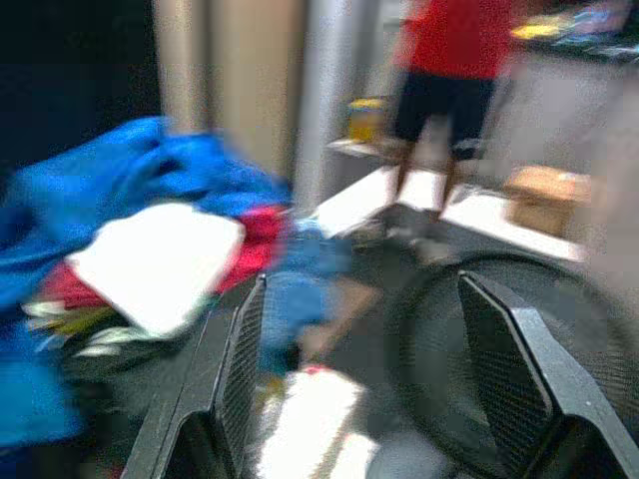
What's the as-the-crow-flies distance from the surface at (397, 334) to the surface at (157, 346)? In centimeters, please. 37.7
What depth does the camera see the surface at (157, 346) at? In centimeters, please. 35.0
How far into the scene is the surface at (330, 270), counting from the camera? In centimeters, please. 51.0
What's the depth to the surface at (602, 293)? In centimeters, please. 49.4
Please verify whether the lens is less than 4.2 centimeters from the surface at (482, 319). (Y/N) N
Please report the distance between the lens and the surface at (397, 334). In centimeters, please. 61.4
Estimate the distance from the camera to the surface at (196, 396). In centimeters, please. 6.8
